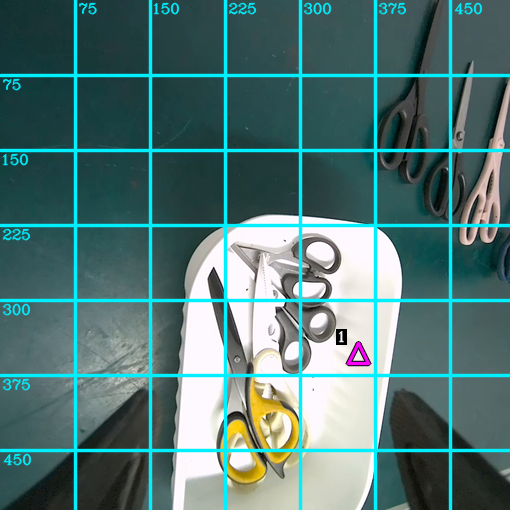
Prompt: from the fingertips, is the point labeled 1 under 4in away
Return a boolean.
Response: false

